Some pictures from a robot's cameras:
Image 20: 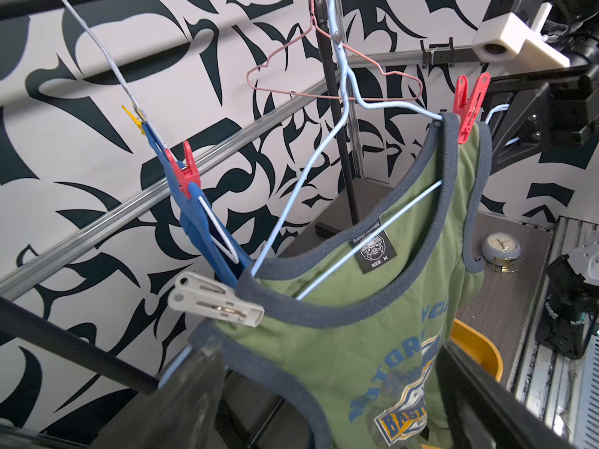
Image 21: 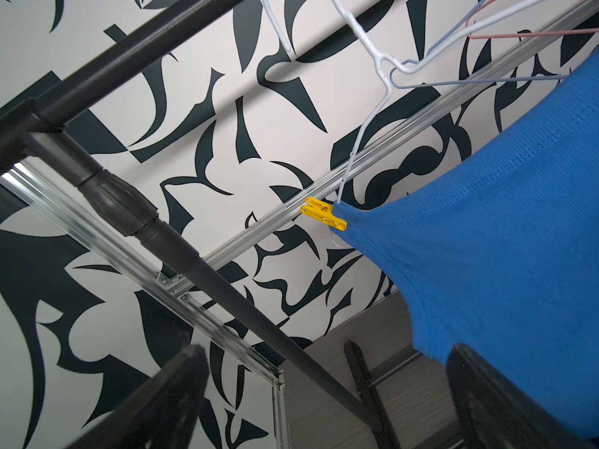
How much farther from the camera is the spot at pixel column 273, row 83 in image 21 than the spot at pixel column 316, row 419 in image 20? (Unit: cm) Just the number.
22.6

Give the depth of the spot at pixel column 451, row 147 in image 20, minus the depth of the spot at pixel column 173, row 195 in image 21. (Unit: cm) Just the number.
-31.6

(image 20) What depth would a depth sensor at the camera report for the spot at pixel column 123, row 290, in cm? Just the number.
64.3

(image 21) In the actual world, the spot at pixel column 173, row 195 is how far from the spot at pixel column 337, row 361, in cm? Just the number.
56.0

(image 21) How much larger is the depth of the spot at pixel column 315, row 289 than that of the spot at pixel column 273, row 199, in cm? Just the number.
14.1

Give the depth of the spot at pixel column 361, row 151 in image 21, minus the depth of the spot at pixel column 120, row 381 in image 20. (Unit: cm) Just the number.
16.2

